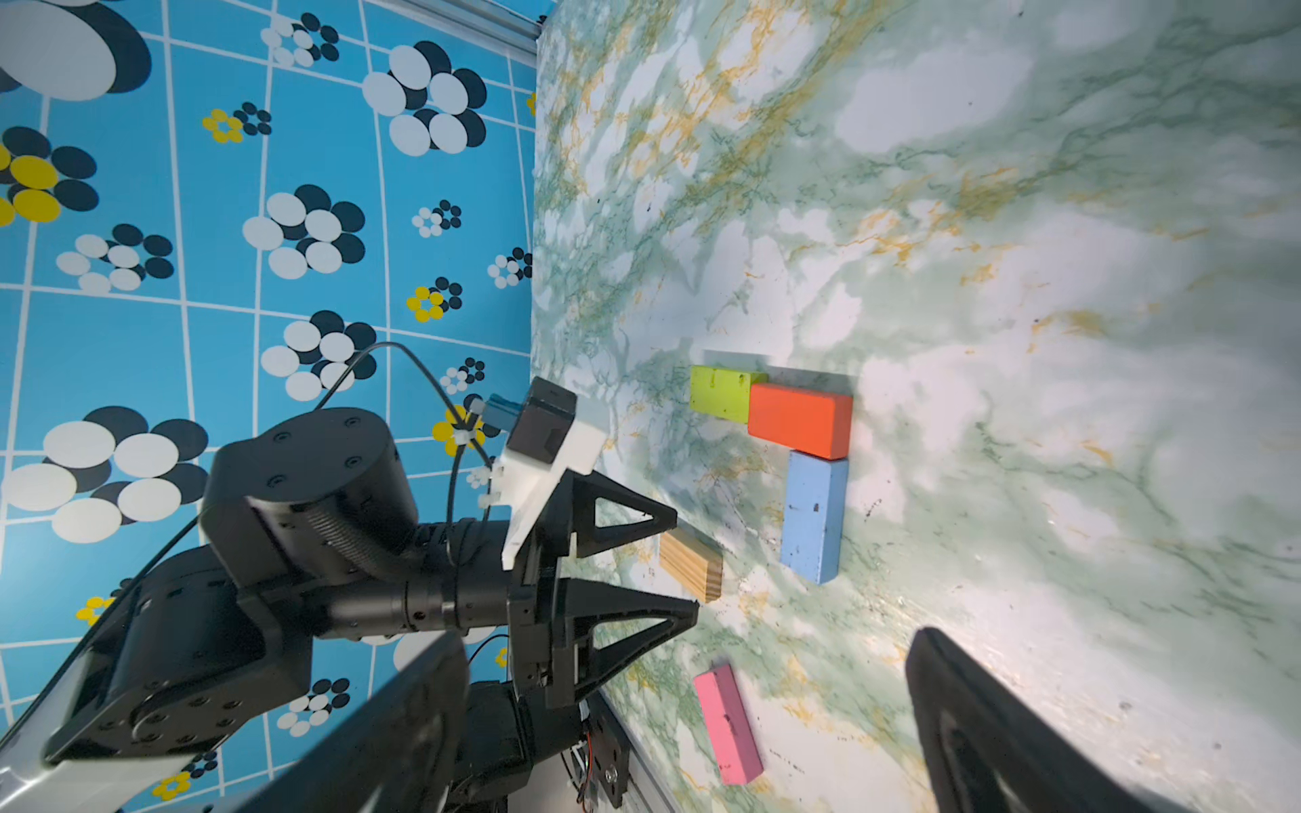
How long is the light blue rectangular block near (815, 478) physically? -> It's about 0.057 m long.
Roughly how long would you say the red block near (801, 419) is? -> That's around 0.054 m.
What's the red block near (801, 419)'s width? -> Around 0.029 m across.
will need to grip the light blue rectangular block near (815, 478), how wide is it -> roughly 0.028 m
